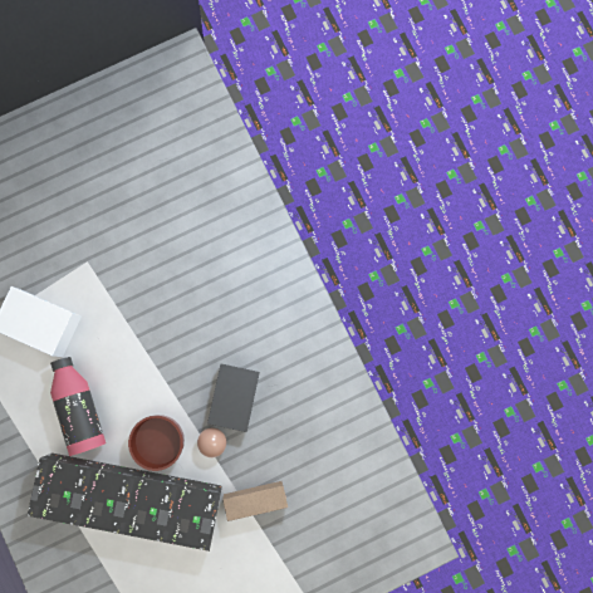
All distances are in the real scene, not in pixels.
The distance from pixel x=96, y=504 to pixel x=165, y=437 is 132mm.
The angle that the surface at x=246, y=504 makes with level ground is 0°.
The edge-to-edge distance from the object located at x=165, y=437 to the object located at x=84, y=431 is 35mm.
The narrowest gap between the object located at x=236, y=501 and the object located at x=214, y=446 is 58mm.
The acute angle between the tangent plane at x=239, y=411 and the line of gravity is 90°.
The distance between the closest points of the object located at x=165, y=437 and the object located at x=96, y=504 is 9mm.
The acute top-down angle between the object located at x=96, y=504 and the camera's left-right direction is 10°.
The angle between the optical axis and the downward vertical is 9°.
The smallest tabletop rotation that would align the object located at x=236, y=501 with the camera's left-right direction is 13°.
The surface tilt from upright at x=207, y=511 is 90°.
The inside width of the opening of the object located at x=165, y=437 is 71mm.
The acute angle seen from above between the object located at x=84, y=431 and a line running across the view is 71°.
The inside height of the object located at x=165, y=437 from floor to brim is 30mm.
